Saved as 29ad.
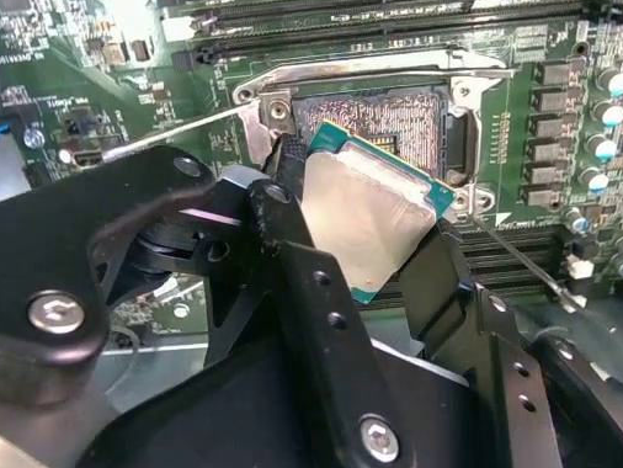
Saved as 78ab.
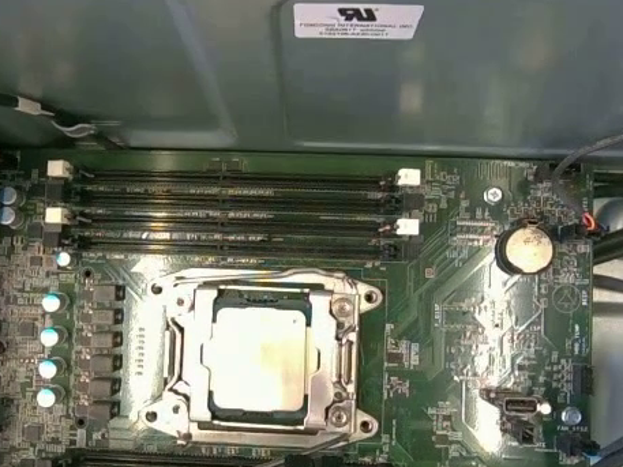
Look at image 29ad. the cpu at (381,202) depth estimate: 13.9 cm
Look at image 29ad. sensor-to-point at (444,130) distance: 18.9 cm
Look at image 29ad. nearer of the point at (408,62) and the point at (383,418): the point at (383,418)
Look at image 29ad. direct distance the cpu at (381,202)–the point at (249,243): 4.8 cm
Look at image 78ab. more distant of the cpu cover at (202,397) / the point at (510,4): the cpu cover at (202,397)
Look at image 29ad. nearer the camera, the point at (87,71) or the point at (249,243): the point at (249,243)
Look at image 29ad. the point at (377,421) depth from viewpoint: 6.4 cm
